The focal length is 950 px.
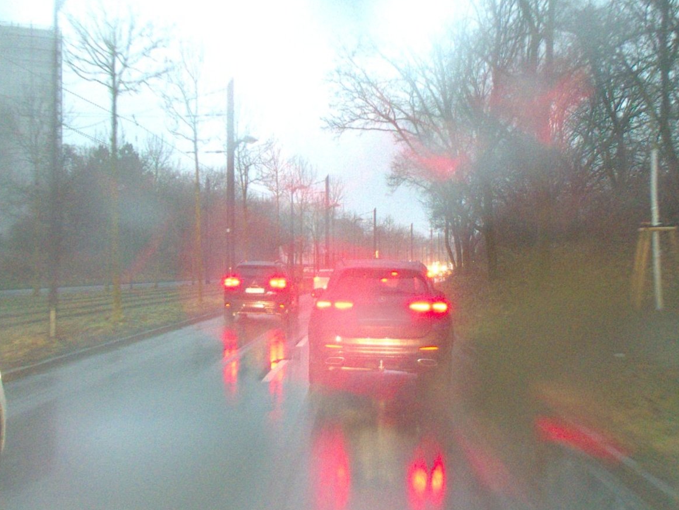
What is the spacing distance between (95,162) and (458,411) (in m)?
45.9

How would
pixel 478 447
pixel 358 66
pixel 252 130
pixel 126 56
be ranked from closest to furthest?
pixel 478 447
pixel 126 56
pixel 358 66
pixel 252 130

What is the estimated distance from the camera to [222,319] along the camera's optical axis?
25.5 metres

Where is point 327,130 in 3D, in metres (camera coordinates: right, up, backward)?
(-0.47, 4.66, -37.24)

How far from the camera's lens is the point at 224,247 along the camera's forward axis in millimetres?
25495

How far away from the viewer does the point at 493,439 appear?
10990 millimetres

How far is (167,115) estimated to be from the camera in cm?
3274

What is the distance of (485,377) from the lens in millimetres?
11084

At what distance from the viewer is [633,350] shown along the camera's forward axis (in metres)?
12.8

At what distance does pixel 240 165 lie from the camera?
41.6 meters

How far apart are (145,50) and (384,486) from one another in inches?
543

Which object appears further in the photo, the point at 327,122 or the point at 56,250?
the point at 327,122

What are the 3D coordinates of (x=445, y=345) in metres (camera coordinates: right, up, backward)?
(1.26, -1.03, -11.20)

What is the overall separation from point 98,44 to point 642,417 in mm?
17164

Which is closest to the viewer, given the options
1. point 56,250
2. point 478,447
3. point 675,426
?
point 675,426

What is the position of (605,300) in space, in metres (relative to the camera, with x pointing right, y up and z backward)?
(4.84, -0.79, -17.05)

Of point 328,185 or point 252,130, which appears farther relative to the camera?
point 252,130

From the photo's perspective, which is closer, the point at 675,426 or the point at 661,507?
the point at 661,507

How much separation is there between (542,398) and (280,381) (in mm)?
3046

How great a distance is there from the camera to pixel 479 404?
11.1 metres

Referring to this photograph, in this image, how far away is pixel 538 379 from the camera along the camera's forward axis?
11.9m

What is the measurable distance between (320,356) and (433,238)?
1890mm

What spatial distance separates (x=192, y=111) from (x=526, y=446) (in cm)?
2402
